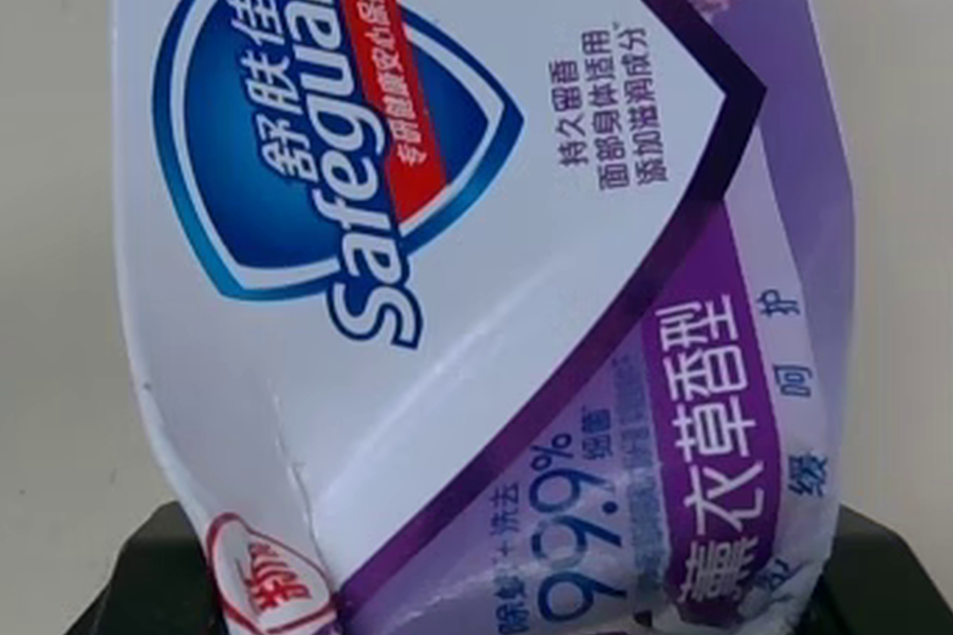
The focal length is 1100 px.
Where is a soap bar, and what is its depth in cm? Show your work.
Position in the image: (480, 179)
Opposite edges: (126, 331), (848, 331)
Size in pixels = 848 - 126 = 722 px
Real size ≈ 4.9 cm
Depth = focal length · real size / size in pixels = 1100 · 4.9 / 722 = 7.5 cm
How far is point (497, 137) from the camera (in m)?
0.083
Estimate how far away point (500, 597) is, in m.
0.069
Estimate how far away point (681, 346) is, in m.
0.072
